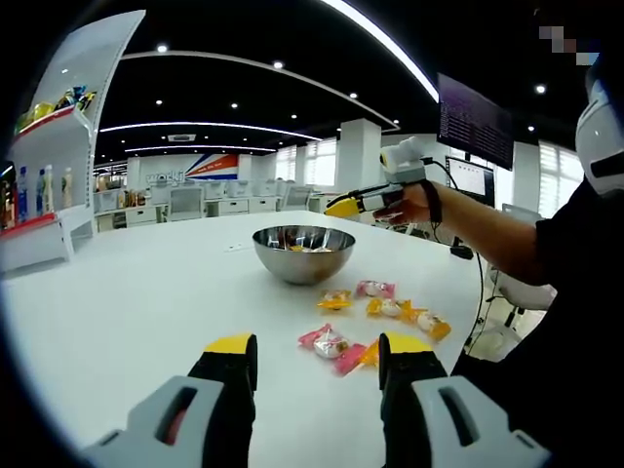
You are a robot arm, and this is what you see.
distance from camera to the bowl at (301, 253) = 306 millimeters.
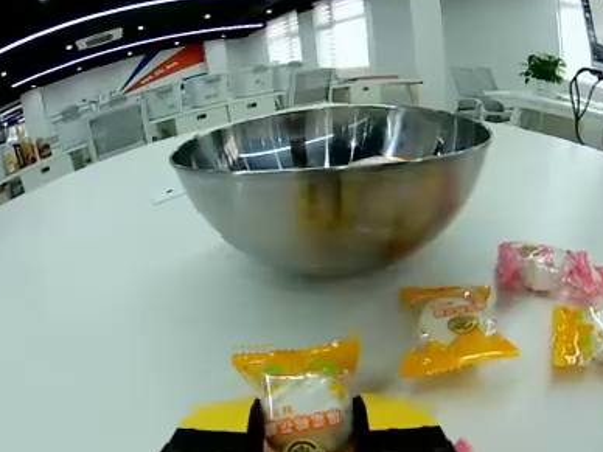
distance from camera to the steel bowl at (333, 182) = 117 millimeters.
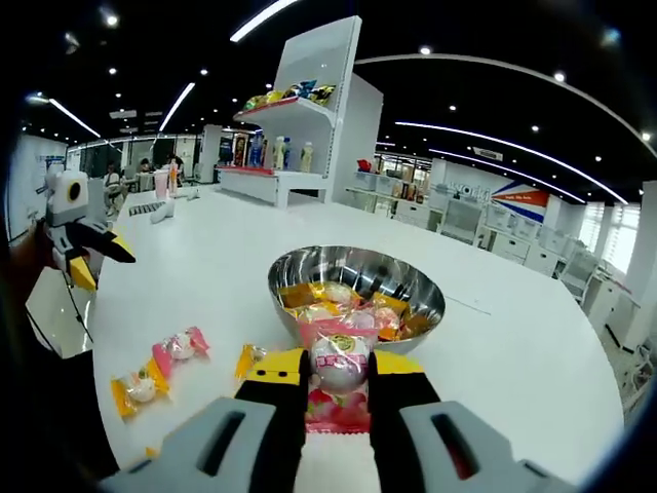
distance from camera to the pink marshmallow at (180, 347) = 169 millimeters.
